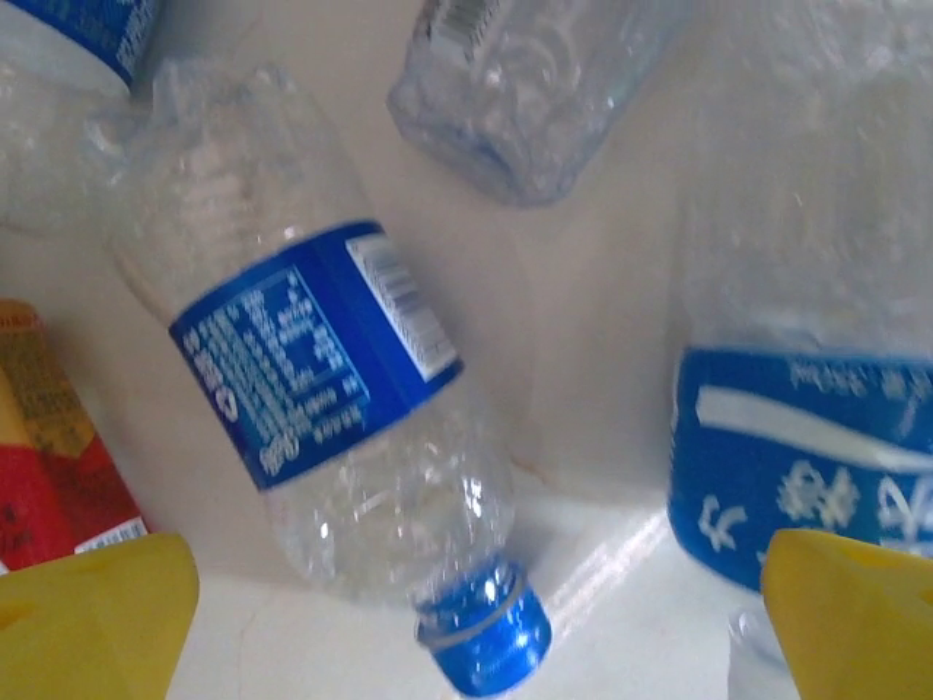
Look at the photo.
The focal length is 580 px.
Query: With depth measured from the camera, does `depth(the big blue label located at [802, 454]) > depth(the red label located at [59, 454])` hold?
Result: no
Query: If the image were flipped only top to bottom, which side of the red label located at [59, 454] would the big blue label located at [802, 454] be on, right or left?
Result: right
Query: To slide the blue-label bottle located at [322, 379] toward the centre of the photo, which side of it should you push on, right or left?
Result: left
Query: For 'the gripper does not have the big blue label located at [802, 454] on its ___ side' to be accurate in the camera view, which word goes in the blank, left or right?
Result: left
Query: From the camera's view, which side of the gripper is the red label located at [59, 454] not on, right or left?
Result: right
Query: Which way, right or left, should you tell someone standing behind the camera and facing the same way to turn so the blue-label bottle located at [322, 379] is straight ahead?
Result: left
